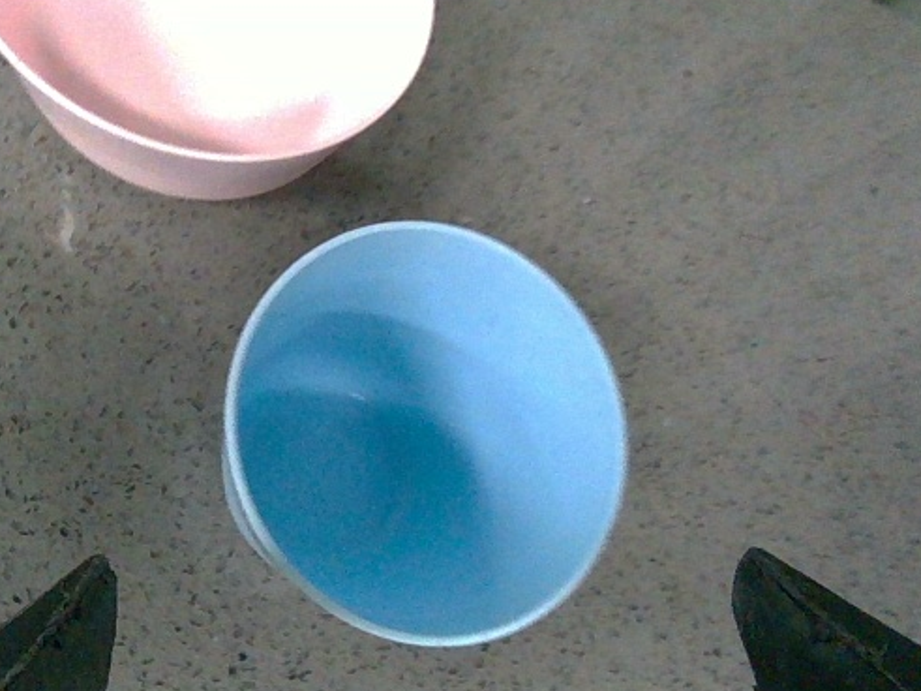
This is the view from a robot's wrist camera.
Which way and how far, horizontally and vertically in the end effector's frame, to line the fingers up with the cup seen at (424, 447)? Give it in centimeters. You'd move 0.9cm right and 4.3cm down.
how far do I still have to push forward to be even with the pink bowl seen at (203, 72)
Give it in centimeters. Close to 16.3cm.
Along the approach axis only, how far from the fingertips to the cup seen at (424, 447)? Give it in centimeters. Roughly 9.6cm ahead of the tips.
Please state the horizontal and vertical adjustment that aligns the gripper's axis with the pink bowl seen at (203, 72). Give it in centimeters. You'd move 5.5cm left and 4.5cm up.
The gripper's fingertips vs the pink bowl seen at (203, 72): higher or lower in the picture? The gripper's fingertips are lower in the picture.
